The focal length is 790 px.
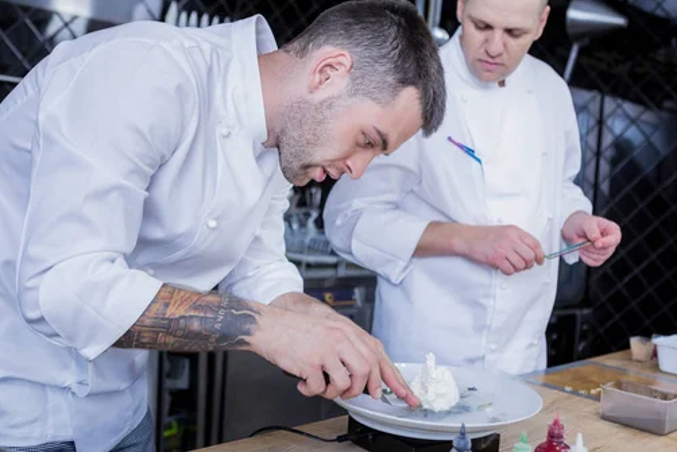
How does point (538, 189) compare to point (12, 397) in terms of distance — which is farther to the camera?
point (538, 189)

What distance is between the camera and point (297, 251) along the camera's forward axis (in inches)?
127

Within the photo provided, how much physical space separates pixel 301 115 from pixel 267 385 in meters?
1.75

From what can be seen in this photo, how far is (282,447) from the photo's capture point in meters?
1.29

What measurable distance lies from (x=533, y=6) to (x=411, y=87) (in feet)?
2.54

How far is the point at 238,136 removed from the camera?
1.31 m

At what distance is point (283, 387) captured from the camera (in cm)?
290

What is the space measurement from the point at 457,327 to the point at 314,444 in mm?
805

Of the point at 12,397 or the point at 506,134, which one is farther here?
the point at 506,134

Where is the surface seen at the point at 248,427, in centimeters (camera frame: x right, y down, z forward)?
(-33, 73, 286)

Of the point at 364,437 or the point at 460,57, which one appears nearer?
the point at 364,437

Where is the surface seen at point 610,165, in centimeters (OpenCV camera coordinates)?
(133, -30, 381)

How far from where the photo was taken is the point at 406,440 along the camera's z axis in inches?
47.7

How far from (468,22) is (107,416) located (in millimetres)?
1266

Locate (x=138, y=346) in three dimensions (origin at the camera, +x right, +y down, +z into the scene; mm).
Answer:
(-282, 169, 1113)

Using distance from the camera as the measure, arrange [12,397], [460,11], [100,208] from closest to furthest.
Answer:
[100,208] → [12,397] → [460,11]

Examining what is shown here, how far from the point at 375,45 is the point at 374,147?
0.56ft

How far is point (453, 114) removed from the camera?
6.79 ft

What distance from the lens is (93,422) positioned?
1.34 m

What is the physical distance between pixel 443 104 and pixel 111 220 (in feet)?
2.05

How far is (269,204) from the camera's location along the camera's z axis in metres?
1.58

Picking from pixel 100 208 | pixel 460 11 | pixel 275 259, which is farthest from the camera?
pixel 460 11

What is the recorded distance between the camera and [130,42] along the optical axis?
117 cm
